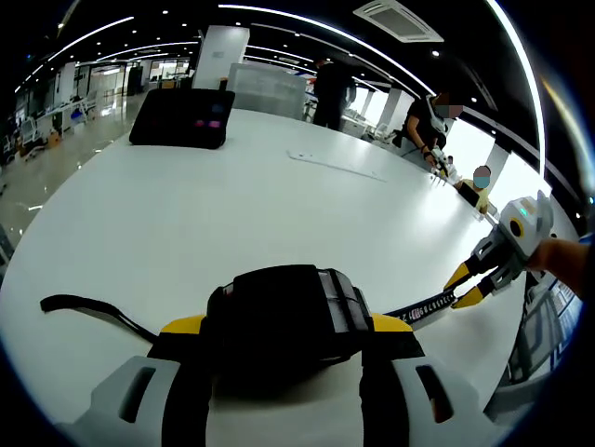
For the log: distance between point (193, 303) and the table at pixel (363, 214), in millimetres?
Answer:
293mm.
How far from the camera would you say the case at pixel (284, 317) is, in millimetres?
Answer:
69mm.
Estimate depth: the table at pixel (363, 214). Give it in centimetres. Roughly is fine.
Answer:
33cm.
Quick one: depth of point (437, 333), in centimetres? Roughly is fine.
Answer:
17cm.
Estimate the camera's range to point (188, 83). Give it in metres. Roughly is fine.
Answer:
3.48m.
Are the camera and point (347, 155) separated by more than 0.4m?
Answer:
Yes.
